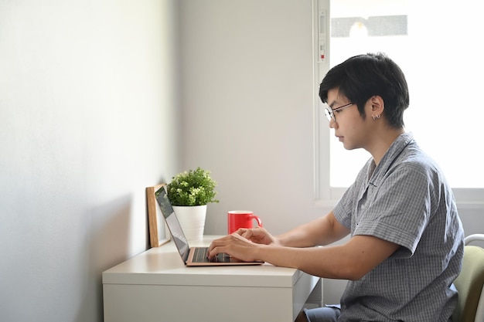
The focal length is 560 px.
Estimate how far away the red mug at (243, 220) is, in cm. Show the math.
Endpoints: (227, 227), (261, 220)
Real size ≈ 12.7 cm
Size in pixels = sqrt((261 - 227)^2 + (227 - 220)^2) = 35 px
Depth = focal length * real size / size in pixels = 560 * 12.7 / 35 = 203.2 cm
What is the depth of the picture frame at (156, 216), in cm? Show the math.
Endpoints: (154, 185), (160, 246)
Real size ≈ 22.1 cm
Size in pixels = sqrt((160 - 154)^2 + (246 - 185)^2) = 61 px
Depth = focal length * real size / size in pixels = 560 * 22.1 / 61 = 202.9 cm
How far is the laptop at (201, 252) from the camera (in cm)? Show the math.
Endpoints: (160, 188), (260, 265)
Real size ≈ 39.5 cm
Size in pixels = sqrt((260 - 160)^2 + (265 - 188)^2) = 126 px
Depth = focal length * real size / size in pixels = 560 * 39.5 / 126 = 175.6 cm
